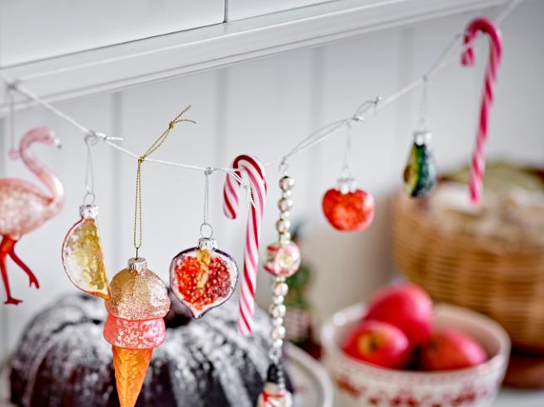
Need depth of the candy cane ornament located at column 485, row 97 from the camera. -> Approximately 135 centimeters.
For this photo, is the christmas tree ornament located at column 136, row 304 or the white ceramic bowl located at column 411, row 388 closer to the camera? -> The christmas tree ornament.
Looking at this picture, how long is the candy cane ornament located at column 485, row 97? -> Approximately 16 centimeters.
